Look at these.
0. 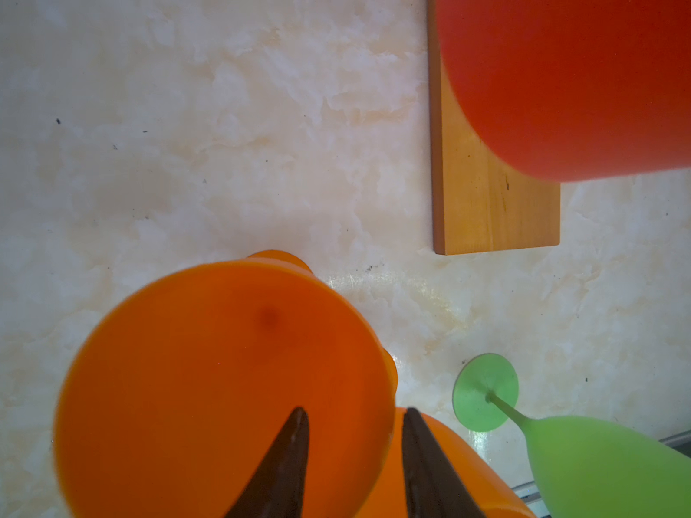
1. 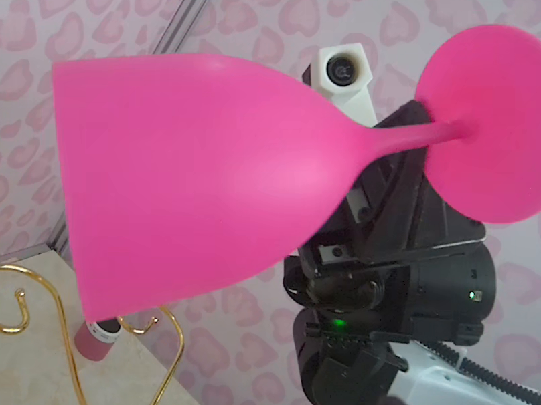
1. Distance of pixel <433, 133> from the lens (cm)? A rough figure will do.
20
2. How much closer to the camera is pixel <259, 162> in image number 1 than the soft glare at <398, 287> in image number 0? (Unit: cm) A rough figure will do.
12
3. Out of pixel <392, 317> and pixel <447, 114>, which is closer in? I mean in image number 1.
pixel <447, 114>
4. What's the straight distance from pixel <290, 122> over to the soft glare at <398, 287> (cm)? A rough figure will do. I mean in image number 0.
16
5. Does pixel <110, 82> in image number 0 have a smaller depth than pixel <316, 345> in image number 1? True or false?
True
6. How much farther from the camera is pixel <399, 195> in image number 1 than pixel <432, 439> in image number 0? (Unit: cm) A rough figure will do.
17
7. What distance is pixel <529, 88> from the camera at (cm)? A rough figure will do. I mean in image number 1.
18
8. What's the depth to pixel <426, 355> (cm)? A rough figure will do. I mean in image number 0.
27
